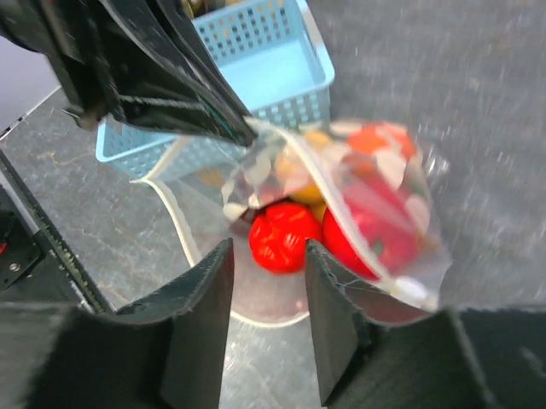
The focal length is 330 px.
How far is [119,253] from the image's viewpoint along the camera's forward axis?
0.426 m

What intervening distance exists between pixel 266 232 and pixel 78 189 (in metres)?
0.367

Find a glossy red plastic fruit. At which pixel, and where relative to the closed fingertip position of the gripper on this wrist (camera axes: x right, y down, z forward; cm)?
[280, 236], offset (0.8, 0.8, 12.0)

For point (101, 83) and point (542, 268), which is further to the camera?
point (542, 268)

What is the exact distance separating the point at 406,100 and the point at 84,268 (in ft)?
1.532

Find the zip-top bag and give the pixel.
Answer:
[375, 196]

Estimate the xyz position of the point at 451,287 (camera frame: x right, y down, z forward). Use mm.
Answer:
(167, 77, 309)

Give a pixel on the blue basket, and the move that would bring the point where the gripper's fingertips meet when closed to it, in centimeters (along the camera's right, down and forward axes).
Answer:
(290,111), offset (2.3, -13.2, 25.6)

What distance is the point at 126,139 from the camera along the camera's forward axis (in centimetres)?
44.0

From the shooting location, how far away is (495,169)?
349 millimetres

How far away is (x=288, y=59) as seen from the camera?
50.4cm

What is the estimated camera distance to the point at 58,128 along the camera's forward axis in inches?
22.96

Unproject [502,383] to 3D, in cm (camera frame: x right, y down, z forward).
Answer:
(2.1, 1.6, 3.0)

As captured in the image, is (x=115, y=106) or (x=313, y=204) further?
(x=313, y=204)

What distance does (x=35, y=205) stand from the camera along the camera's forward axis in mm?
508

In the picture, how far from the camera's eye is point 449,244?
327 mm

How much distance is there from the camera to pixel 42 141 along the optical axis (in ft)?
1.894

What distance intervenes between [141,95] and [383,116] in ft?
1.031

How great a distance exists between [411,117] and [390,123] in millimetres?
27

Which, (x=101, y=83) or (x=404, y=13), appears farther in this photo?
(x=404, y=13)
